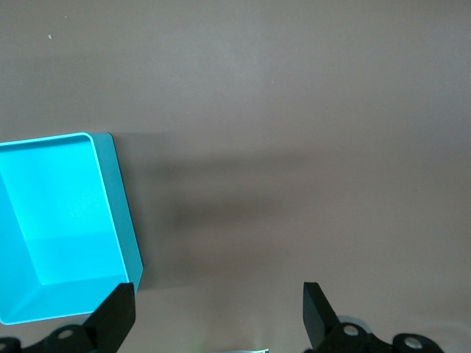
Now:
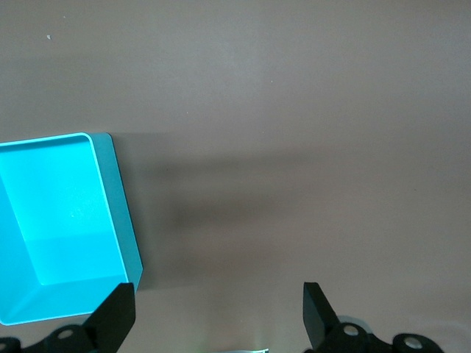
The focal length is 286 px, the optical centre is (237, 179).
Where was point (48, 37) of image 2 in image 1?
[49, 36]
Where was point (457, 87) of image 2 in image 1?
[457, 87]
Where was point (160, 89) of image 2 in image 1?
[161, 89]
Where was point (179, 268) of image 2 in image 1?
[180, 268]
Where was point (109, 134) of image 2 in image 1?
[110, 133]
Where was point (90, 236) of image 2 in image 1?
[91, 236]
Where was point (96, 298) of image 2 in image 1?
[97, 297]
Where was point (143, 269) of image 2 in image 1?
[143, 269]
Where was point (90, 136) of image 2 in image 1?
[91, 136]
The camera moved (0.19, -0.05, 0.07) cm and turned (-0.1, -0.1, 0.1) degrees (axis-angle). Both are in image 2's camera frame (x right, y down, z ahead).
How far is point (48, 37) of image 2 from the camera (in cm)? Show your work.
In image 1: (49, 36)
Lens distortion: small
Without the rotation = (49, 36) rotated by (0.1, 0.1, -0.1) degrees = (49, 36)
Disparity in x = 49 − 48 = 1 px, too small to triangulate
Estimated depth ≈ 48.2 cm
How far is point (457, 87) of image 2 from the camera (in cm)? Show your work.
In image 1: (457, 87)
Lens distortion: small
Without the rotation = (457, 87) rotated by (0.1, 0.1, -0.1) degrees = (458, 86)
Disparity in x = 458 − 457 = 1 px, too small to triangulate
Estimated depth ≈ 53.8 cm
